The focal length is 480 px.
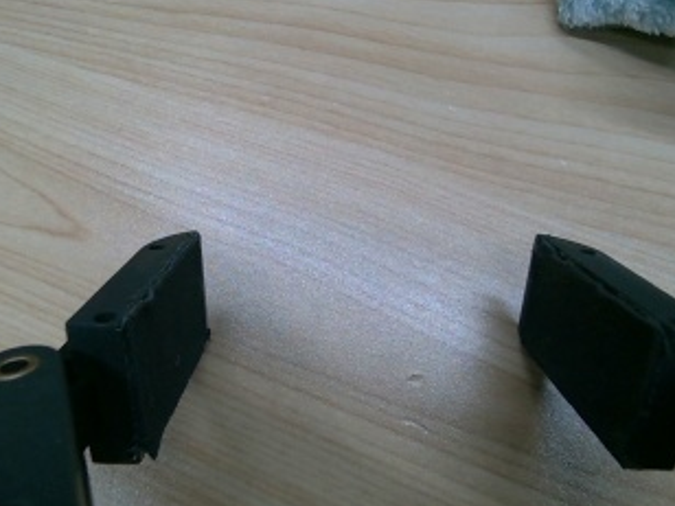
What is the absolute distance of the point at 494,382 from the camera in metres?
0.10

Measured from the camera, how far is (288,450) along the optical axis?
92 millimetres

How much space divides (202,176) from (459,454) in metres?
0.09

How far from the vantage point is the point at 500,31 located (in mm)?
151

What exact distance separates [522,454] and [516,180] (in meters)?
0.07

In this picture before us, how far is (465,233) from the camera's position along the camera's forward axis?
116mm

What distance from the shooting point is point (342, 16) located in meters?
0.15

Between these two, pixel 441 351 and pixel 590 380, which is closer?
pixel 590 380

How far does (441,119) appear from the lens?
0.13m

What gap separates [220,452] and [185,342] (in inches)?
1.02

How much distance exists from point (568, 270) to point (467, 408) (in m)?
0.04

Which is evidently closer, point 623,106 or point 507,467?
point 507,467

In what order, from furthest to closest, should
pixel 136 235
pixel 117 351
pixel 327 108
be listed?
pixel 327 108 → pixel 136 235 → pixel 117 351

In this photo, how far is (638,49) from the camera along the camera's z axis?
0.15 m

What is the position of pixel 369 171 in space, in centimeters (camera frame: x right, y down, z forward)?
(0.8, -2.1, 12.4)

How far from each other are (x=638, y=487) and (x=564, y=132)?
88 mm

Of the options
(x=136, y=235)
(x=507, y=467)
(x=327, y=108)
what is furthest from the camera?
(x=327, y=108)

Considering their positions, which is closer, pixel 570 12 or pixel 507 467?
pixel 507 467

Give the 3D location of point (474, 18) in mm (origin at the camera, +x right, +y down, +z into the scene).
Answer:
(44, -76, 154)

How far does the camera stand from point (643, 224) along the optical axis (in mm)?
118

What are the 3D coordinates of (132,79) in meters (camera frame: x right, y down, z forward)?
(-0.061, -0.051, 0.138)

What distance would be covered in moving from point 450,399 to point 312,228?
0.05 meters

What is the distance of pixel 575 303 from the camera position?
0.251 feet
